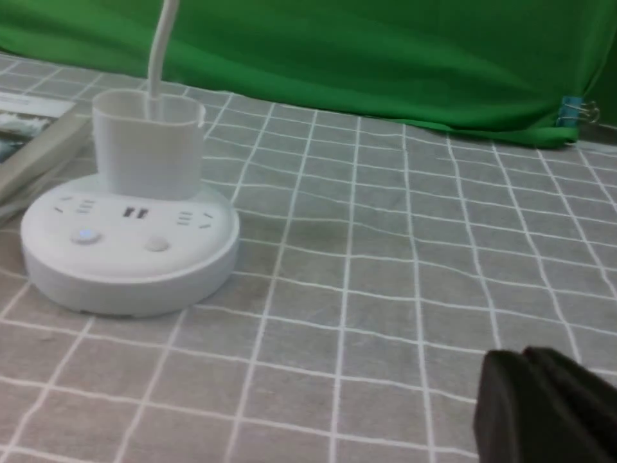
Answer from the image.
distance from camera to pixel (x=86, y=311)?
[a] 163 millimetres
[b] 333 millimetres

[b]

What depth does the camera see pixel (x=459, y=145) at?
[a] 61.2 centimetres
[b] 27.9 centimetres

[a]

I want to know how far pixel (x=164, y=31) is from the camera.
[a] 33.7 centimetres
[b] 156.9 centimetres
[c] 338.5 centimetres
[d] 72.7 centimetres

[a]

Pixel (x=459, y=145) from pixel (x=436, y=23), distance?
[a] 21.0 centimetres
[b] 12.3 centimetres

[b]

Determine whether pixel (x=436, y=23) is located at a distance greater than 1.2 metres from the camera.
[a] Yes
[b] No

[b]

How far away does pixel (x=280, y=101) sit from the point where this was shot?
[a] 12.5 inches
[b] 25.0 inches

[b]

